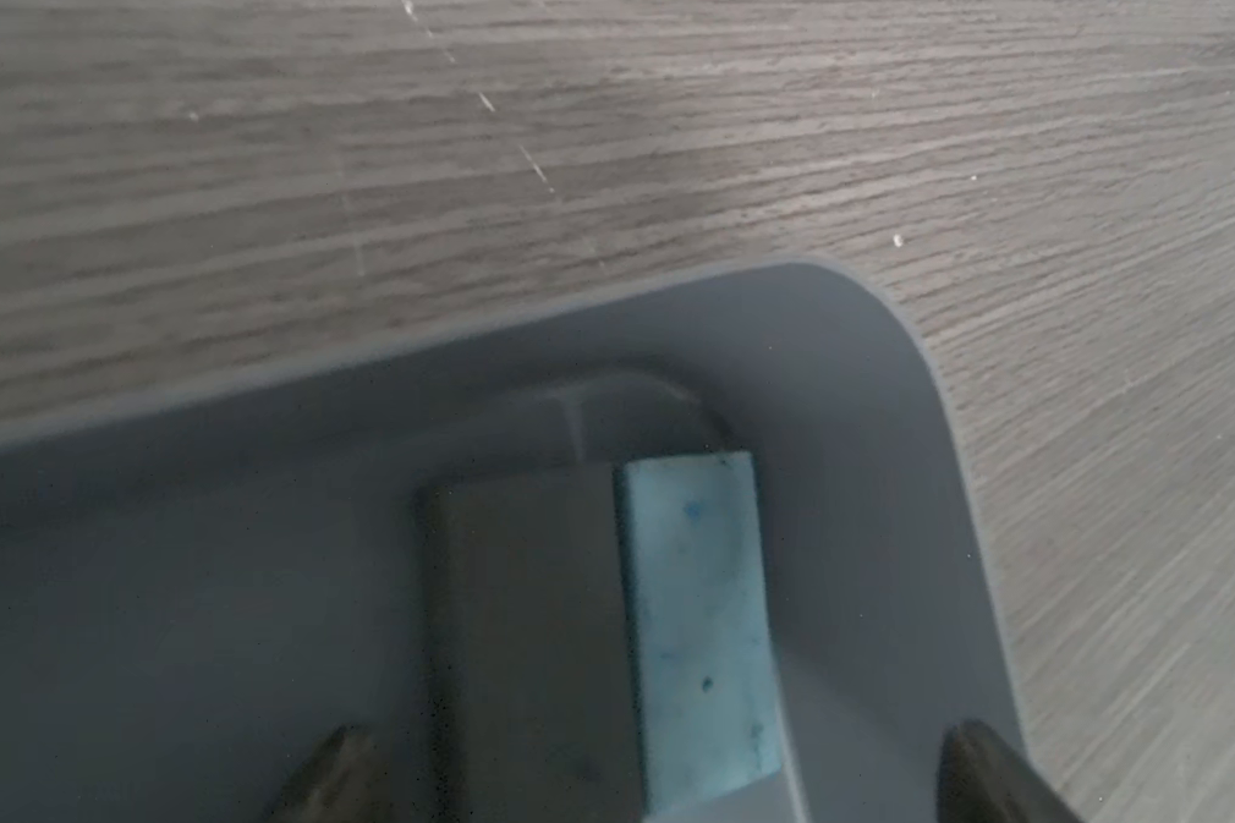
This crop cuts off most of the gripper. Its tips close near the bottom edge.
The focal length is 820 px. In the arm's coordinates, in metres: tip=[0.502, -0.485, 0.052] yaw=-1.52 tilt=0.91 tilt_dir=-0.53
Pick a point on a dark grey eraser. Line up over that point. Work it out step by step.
Dark grey eraser: pixel (531, 638)
Going straight down, the gripper lands at: (602, 759)
Error right in the image ~ -0.011 m
Error up in the image ~ 0.014 m
Image right, in the arm's axes = (cos(yaw), sin(yaw)) = (cos(-1.52), sin(-1.52)) = (0.051, -0.999)
Image up, in the arm's axes = (-sin(yaw), cos(yaw)) = (0.999, 0.051)
Move = error right * image right + error up * image up = -0.011 * (0.051, -0.999) + 0.014 * (0.999, 0.051) = (0.013, 0.012) m
Target = tip + move = (0.502, -0.485) + (0.013, 0.012) = (0.515, -0.473) m
Length of the move = sqrt(0.013**2 + 0.012**2) = 0.018 m
Lined up before moving (within 0.02 m)? 0.018 < 0.02, so yes
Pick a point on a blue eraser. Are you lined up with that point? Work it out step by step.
Blue eraser: pixel (685, 501)
Going straight down, the gripper lands at: (602, 759)
Error right in the image ~ 0.012 m
Error up in the image ~ 0.029 m
Image right, in the arm's axes = (cos(yaw), sin(yaw)) = (cos(-1.52), sin(-1.52)) = (0.051, -0.999)
Image up, in the arm's axes = (-sin(yaw), cos(yaw)) = (0.999, 0.051)
Move = error right * image right + error up * image up = 0.012 * (0.051, -0.999) + 0.029 * (0.999, 0.051) = (0.030, -0.011) m
Target = tip + move = (0.502, -0.485) + (0.030, -0.011) = (0.532, -0.496) m
Length of the move = sqrt(0.030**2 + (-0.011)**2) = 0.032 m
Lined up (within 0.02 m)? 0.032 >= 0.02, so no
